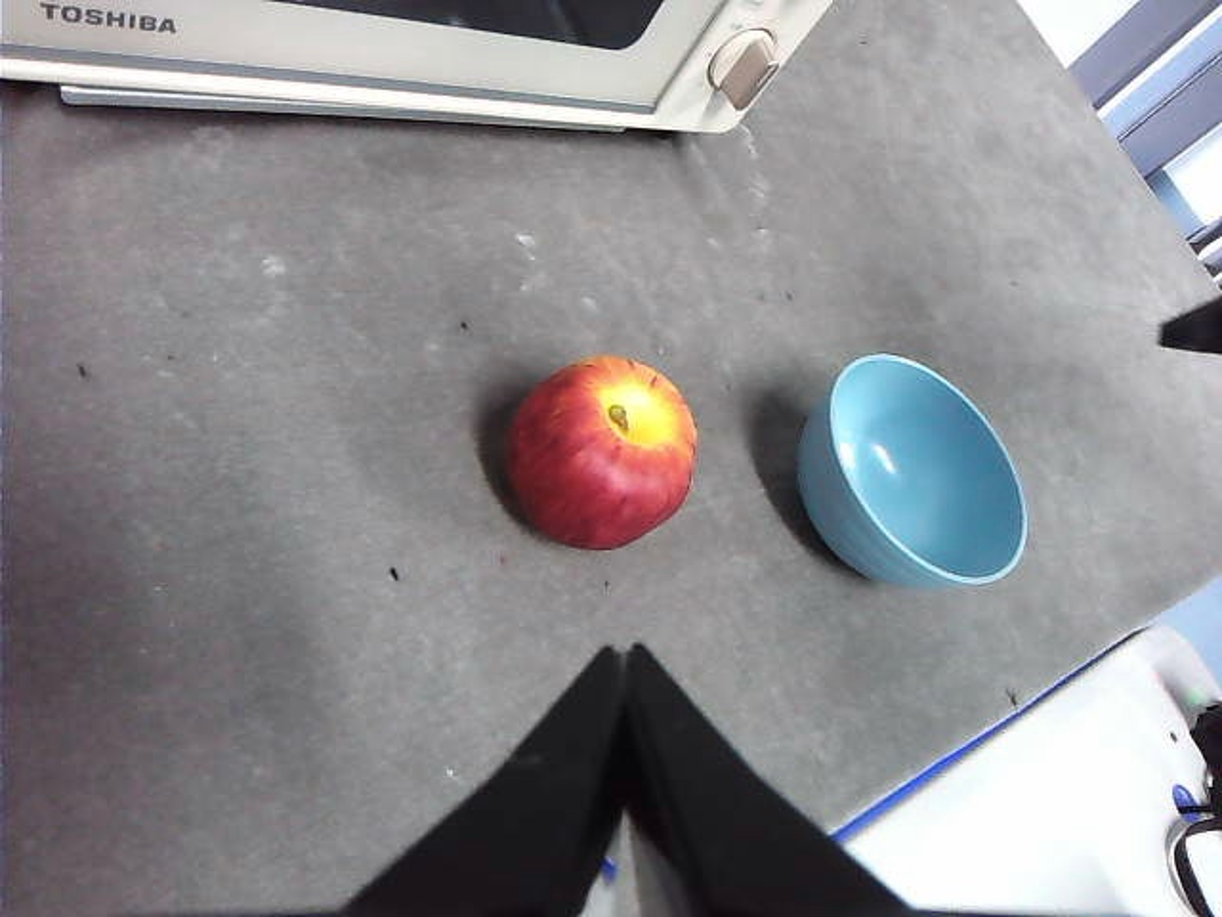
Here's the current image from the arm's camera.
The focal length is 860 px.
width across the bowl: 11.1 cm
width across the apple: 7.5 cm
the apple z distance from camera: 31.6 cm
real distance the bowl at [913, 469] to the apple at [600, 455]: 22.8 cm
